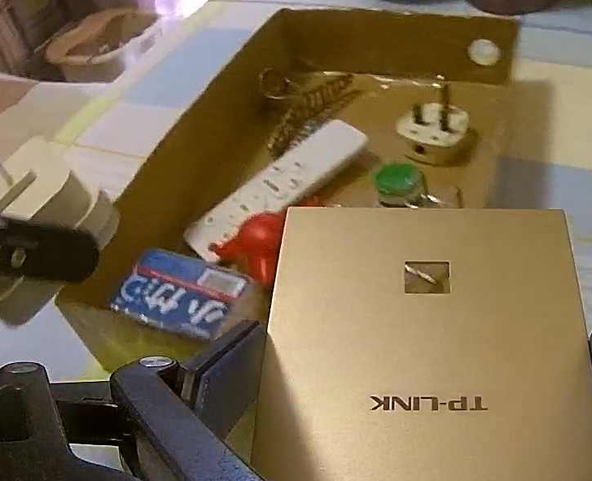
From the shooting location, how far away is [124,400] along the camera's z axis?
8.8 cm

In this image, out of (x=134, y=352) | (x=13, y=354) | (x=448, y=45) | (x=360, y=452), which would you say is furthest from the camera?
(x=448, y=45)

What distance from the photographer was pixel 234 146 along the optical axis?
47.3cm

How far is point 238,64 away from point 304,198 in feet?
0.422

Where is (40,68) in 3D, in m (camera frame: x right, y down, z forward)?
(-0.949, -0.582, 2.009)

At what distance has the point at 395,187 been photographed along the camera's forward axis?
1.227ft

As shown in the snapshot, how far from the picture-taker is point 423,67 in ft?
1.649

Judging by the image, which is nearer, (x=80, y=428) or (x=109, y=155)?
(x=80, y=428)

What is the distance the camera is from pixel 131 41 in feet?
6.215

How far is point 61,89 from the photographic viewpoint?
4.055 feet

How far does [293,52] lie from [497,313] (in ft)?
1.462

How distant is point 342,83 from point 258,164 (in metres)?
0.108

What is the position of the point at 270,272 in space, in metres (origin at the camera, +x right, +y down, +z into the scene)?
(-0.014, 0.018, 0.343)

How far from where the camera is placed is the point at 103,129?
54.9cm

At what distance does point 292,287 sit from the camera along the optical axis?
15.3 cm

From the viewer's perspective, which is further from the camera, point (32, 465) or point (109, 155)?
point (109, 155)

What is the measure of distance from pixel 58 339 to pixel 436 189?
0.277 metres

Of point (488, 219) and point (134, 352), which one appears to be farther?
point (134, 352)

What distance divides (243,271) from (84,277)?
162mm

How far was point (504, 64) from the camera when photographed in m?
0.472

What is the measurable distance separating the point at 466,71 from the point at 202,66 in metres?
0.267

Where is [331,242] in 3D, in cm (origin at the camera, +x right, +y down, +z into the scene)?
(0.9, 0.1, 16.0)

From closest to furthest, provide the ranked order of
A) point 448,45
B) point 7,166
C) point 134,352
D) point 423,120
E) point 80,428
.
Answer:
1. point 80,428
2. point 7,166
3. point 134,352
4. point 423,120
5. point 448,45
